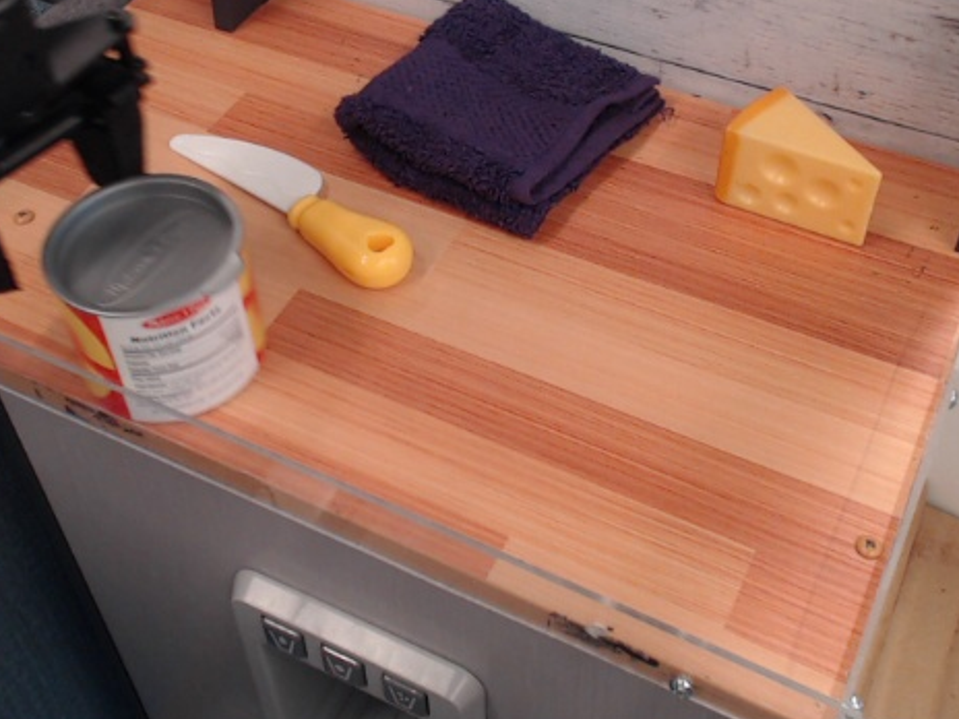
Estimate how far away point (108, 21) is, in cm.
42.2
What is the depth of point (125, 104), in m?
0.426
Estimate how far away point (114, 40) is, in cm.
41.8
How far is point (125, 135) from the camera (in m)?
0.434
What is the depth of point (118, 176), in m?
0.450
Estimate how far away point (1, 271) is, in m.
0.422
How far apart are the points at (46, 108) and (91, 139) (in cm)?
2.7
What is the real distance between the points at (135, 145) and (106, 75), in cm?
2.8
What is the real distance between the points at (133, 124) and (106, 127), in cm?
0.9
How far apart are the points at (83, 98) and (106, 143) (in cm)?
2.1
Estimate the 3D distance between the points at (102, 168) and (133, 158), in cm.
1.9
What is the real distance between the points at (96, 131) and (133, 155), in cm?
1.6
